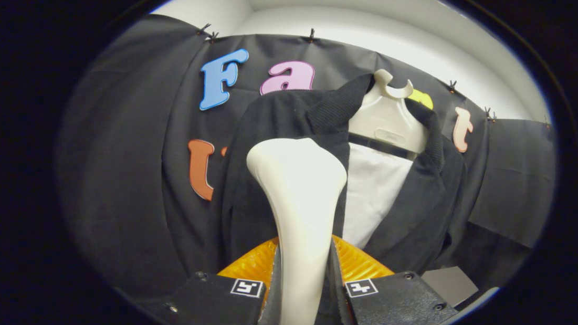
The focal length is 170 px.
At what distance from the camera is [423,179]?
162mm

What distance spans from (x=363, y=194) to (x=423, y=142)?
0.130 meters

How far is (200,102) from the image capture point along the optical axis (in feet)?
2.242

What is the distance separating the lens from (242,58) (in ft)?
2.012

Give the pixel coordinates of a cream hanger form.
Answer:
(385,120)

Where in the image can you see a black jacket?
(245, 129)

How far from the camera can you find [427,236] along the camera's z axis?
0.159 metres

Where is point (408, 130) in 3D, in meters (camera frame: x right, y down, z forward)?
(0.163, -0.053, 0.187)

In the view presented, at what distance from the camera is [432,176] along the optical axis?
0.527ft

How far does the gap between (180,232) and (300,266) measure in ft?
3.327

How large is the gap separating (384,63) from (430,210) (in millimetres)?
784

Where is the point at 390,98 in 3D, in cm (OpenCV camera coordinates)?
(13.8, -10.6, 19.0)

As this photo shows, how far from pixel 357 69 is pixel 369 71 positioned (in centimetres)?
5.6

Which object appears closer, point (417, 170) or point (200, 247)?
point (417, 170)

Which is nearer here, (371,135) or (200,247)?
(371,135)

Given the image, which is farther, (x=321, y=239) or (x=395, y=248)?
(x=395, y=248)

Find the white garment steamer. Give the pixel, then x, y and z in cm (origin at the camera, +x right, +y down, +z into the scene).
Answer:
[298,199], at (0.7, 3.0, 11.9)

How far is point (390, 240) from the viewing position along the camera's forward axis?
0.158 m

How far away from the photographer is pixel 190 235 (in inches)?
30.09

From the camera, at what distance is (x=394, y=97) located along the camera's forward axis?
0.611ft
